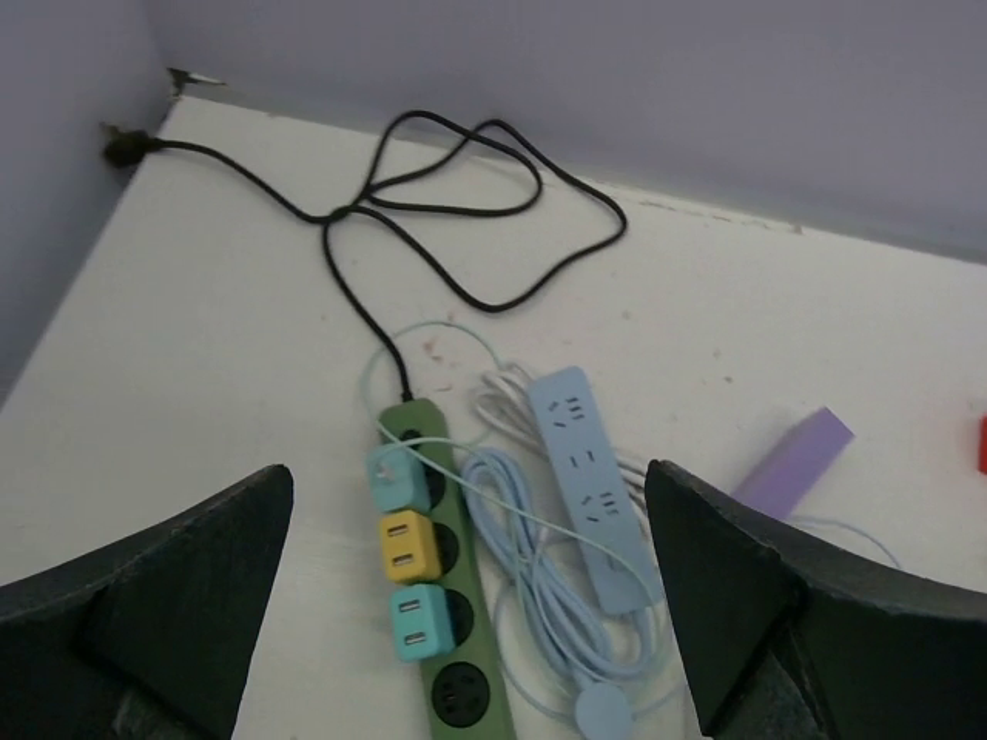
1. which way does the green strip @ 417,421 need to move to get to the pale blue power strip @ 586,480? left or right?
Right
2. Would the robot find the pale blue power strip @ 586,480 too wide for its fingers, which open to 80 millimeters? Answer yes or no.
No
